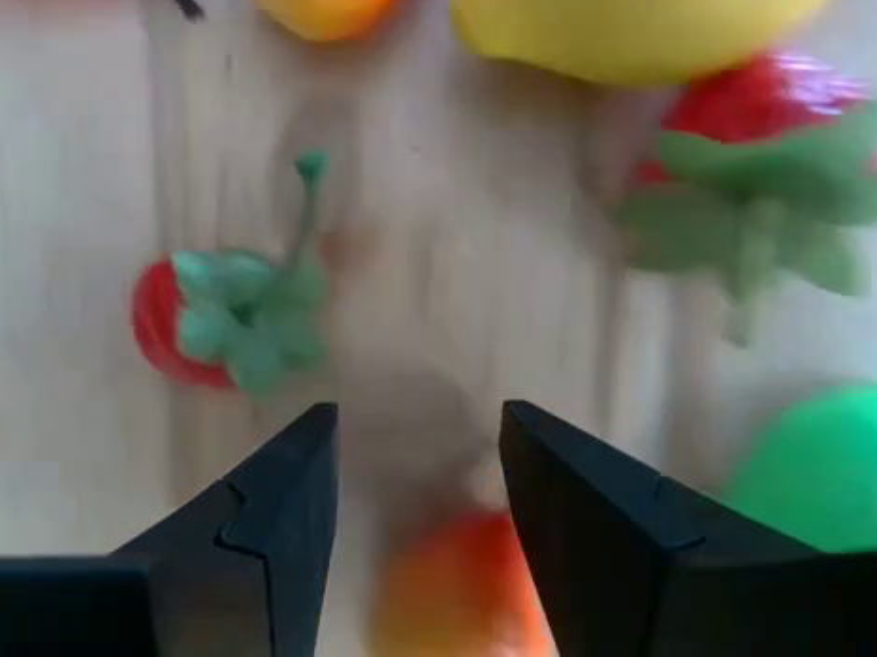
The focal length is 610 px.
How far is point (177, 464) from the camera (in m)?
0.116
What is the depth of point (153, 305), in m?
0.106
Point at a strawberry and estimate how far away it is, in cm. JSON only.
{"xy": [763, 177], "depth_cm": 8.4}
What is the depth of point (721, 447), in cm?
11.6
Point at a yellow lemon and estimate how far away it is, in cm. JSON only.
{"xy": [620, 32], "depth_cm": 8.2}
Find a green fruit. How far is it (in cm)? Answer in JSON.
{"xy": [845, 480], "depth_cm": 10.1}
